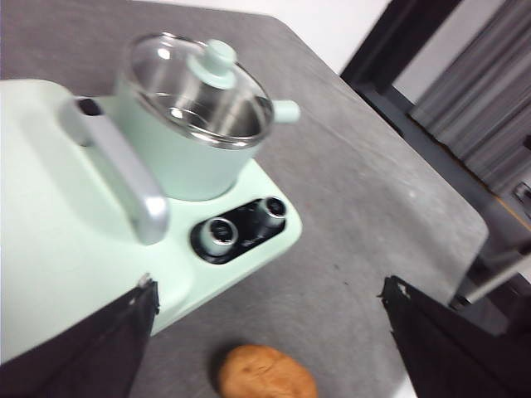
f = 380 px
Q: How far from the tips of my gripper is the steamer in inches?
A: 9.1
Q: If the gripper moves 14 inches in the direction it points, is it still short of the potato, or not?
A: Nope.
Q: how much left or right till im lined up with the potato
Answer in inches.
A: left 0.2
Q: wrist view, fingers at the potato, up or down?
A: down
